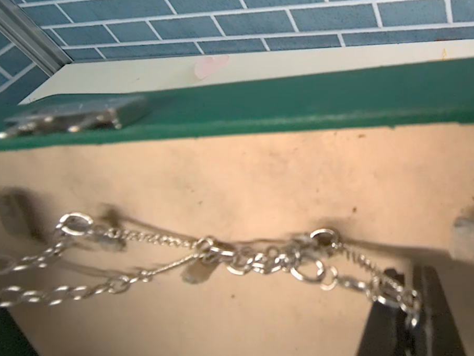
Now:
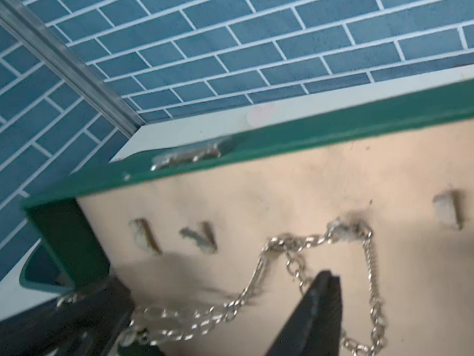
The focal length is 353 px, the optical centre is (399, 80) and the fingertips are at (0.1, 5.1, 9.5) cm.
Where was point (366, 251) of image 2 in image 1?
[341, 273]
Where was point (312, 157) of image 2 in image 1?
[276, 141]
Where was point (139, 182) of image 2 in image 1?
[4, 149]
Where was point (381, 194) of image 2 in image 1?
[371, 201]
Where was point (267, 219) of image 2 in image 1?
[199, 214]
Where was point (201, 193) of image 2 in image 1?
[103, 172]
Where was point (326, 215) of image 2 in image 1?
[287, 219]
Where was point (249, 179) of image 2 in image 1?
[176, 161]
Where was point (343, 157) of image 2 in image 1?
[321, 146]
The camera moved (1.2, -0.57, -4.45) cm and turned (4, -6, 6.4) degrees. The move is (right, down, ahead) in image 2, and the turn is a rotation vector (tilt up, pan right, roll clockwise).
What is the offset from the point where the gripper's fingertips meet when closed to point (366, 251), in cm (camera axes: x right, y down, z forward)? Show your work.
Match in image 1: (341, 273)
Lens distortion: small
Without the rotation = (341, 273) rotated by (-4, 6, -6.4) degrees = (401, 308)
Disparity in y = 308 − 251 = 57 px
Pixels from centre = 308 − 80 = 228 px
Depth = (focal length × move down − pixels from centre × move ahead) / disparity = (353 × (-0.57) − 228 × (-4.45)) / 57 = (-201.21 − (-1014.6)) / 57 = 813.39 / 57 = 14.3 cm
Right of the camera ≈ -1.3 cm
Down from the camera ≈ 6.4 cm
Offset = (right, down, depth) − fingertips = (-1.3, 6.4, 14.3) − (0.1, 5.1, 9.5) = (-1.4, 1.3, 4.8) cm
Between the fingers? no
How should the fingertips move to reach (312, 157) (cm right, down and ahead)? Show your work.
Match in image 1: (276, 141)
Lens distortion: small, but non-square pixels can throw off triangulation
Depth by eye ≈ 14.0 cm
Right of the camera ≈ -3.5 cm
Down from the camera ≈ 2.8 cm
Offset = (right, down, depth) − fingertips = (-3.5, 2.8, 14.0) − (0.1, 5.1, 9.5) = (-3.6, -2.3, 4.5) cm
Between the fingers? no
